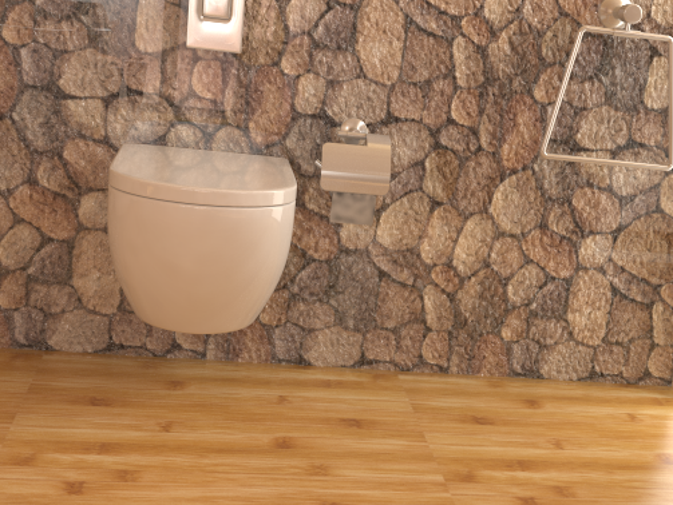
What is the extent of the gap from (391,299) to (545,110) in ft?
1.92

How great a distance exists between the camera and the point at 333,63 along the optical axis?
2740 mm

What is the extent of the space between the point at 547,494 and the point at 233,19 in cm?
125

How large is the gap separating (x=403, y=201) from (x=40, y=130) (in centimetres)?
83

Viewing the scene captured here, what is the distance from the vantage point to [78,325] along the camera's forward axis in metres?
2.82

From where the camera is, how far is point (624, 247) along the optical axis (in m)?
2.90

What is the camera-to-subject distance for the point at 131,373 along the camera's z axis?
2757 mm

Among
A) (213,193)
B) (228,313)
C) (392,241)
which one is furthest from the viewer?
(392,241)

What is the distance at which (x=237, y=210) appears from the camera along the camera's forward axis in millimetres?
2288

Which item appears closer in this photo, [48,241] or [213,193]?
[213,193]

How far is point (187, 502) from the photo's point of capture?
2.10 metres

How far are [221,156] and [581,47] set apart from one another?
88 centimetres

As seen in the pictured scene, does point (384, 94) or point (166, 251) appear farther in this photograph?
point (384, 94)

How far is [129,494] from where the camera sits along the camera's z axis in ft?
6.94

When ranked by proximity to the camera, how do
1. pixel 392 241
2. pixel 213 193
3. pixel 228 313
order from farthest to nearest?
1. pixel 392 241
2. pixel 228 313
3. pixel 213 193

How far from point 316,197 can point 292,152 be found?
0.12 m

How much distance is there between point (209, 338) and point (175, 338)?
3.0 inches

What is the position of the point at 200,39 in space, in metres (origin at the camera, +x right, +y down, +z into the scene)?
(-0.30, -0.47, 2.69)

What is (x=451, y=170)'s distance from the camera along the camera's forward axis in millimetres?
2820

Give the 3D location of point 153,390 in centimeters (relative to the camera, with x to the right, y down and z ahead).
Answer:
(-40, 31, 265)

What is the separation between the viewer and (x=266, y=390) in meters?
2.72

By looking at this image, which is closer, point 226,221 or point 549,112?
point 226,221

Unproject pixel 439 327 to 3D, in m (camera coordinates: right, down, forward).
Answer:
(0.25, 0.19, 2.91)
